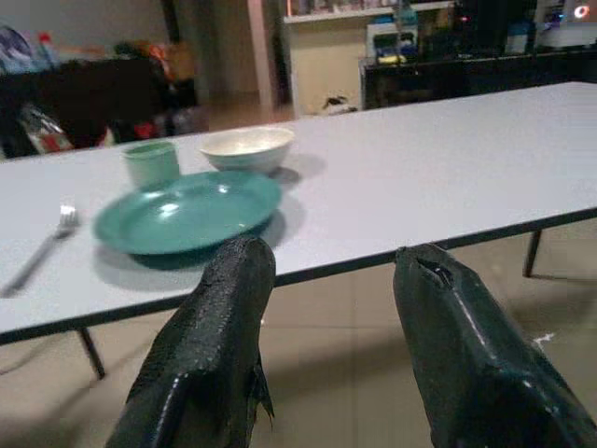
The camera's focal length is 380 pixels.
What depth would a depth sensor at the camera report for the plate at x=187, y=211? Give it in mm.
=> 495 mm
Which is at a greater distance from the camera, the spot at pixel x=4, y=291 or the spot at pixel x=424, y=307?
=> the spot at pixel x=4, y=291
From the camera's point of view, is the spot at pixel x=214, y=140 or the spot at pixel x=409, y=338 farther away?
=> the spot at pixel x=214, y=140
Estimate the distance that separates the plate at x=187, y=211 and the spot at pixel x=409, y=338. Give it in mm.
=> 442 mm
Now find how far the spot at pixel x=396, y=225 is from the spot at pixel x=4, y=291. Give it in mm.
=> 424 mm
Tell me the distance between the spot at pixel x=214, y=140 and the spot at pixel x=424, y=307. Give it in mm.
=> 591 mm
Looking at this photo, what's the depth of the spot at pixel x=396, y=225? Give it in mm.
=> 437 mm
